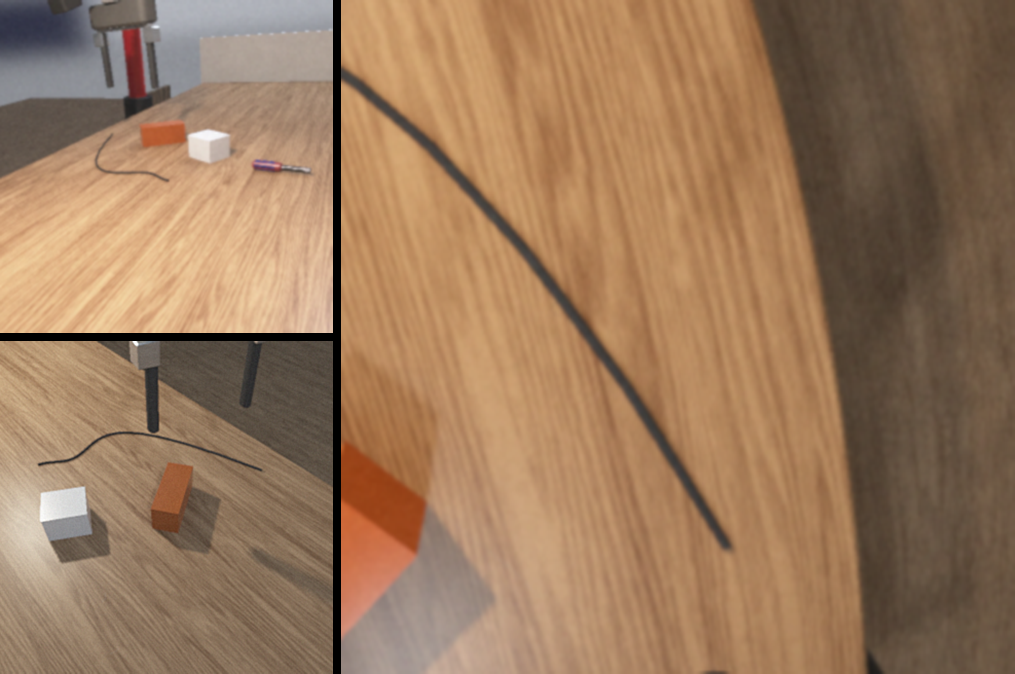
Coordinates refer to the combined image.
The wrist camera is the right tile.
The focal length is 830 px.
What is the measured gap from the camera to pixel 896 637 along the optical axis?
4.102 ft

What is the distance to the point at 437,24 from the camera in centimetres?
22.5

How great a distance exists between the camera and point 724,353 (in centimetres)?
26.7

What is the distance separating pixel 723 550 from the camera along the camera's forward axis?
0.921 ft

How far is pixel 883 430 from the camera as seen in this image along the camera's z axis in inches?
45.39

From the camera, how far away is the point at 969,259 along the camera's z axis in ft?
3.680

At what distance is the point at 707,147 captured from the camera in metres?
0.250

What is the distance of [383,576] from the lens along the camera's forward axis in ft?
0.726

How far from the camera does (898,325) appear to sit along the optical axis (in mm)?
1121

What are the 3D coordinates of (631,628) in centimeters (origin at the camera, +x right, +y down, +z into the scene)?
(-1.4, 10.4, 28.4)
